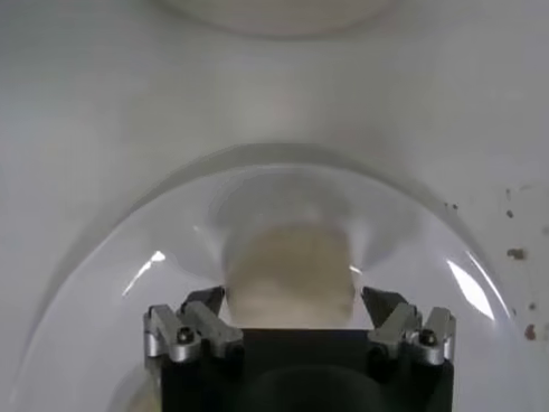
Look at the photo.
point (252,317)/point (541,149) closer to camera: Point (252,317).
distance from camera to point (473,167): 27.0 centimeters.
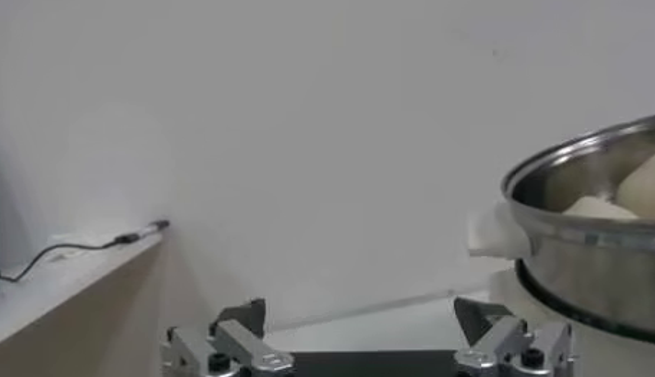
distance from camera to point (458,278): 69.8 centimeters.
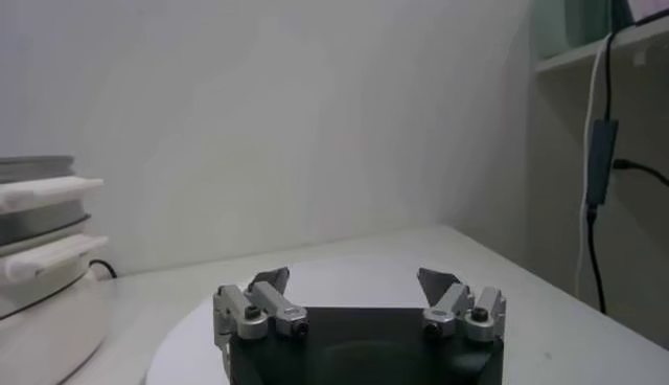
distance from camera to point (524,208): 78.2 centimeters.
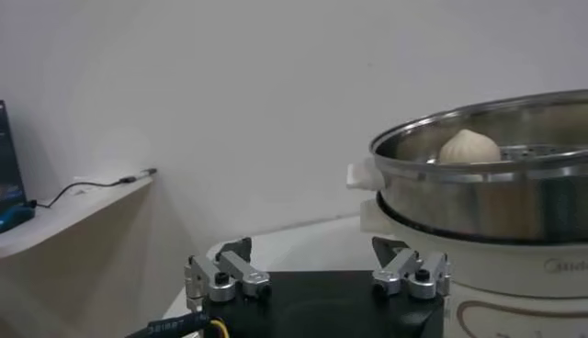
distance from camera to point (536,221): 23.3 centimeters.
